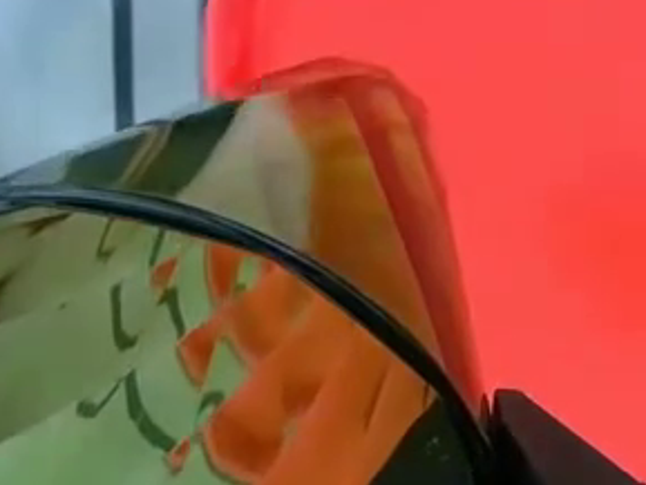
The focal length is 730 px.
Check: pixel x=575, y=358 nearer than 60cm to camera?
yes
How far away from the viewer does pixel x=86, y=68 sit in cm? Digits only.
192.0
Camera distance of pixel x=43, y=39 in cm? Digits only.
202.6
